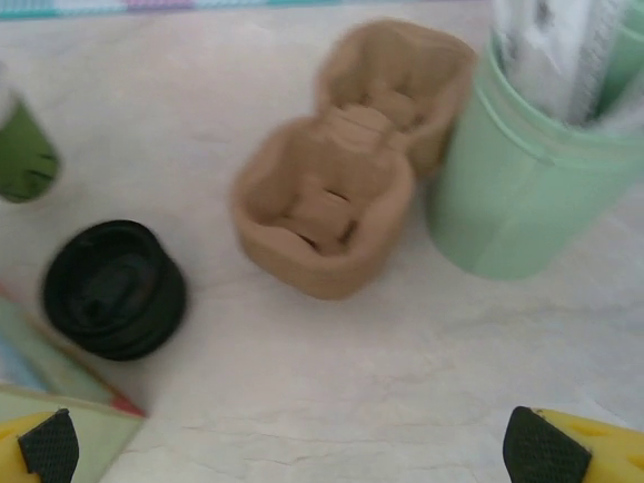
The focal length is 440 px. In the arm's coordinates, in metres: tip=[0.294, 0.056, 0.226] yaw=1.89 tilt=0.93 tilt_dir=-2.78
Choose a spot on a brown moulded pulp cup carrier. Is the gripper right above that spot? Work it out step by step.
Brown moulded pulp cup carrier: pixel (337, 200)
Spot straight below the gripper: (311, 469)
Error right in the picture ≈ 0.025 m
Error up in the picture ≈ 0.173 m
Picture right, in the arm's axes = (cos(yaw), sin(yaw)) = (cos(1.89), sin(1.89)) = (-0.314, 0.949)
Picture up, in the arm's axes = (-sin(yaw), cos(yaw)) = (-0.949, -0.314)
Move = error right × picture right + error up × picture up = 0.025 × (-0.314, 0.949) + 0.173 × (-0.949, -0.314) = (-0.172, -0.031) m
New position = tip + move = (0.294, 0.056) + (-0.172, -0.031) = (0.122, 0.025) m
Distance to move = √((-0.172)² + (-0.031)²) = 0.175 m
Lined up (within 0.02 m)? 0.175 ≥ 0.02, so no
